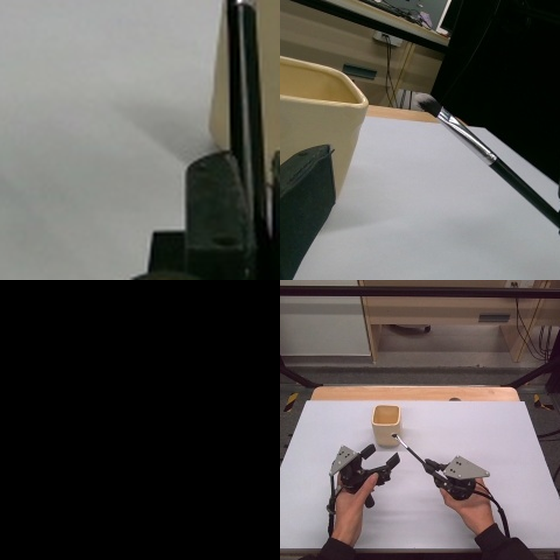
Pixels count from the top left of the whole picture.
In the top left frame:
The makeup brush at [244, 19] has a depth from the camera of 13 centimeters.
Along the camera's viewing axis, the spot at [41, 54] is 42 centimeters out.
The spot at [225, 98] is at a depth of 30 centimeters.
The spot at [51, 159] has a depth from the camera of 31 centimeters.
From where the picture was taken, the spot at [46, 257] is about 25 centimeters away.
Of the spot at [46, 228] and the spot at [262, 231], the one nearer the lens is the spot at [262, 231].
